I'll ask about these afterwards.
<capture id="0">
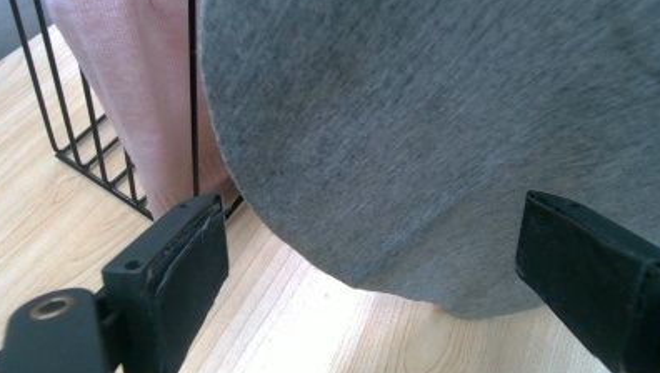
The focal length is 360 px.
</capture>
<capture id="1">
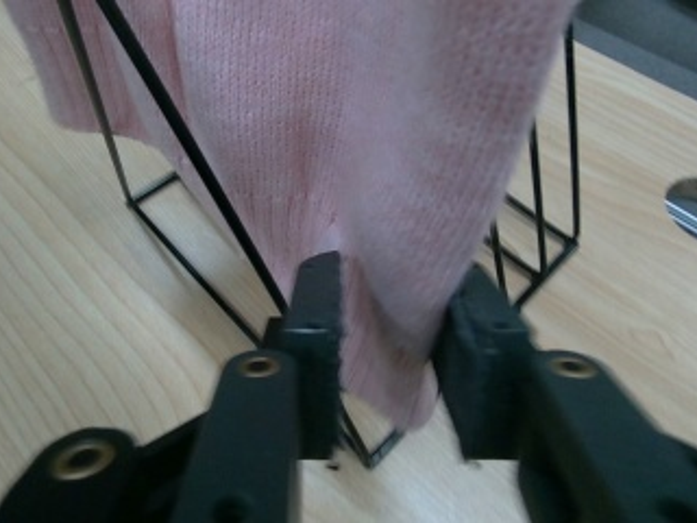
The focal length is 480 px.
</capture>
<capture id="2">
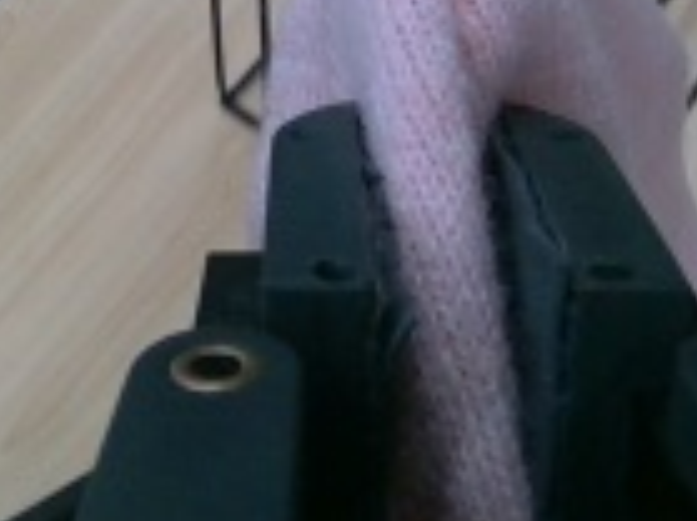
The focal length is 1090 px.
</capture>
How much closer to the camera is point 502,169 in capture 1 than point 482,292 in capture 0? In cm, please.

11.4 cm.

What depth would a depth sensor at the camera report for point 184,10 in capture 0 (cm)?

16.0 cm.

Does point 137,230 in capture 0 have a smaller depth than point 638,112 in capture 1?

Yes.

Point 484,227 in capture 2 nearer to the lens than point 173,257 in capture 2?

Yes.

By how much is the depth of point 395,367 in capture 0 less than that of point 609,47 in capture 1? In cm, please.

108.1 cm.

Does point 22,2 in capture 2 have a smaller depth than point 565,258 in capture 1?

No.

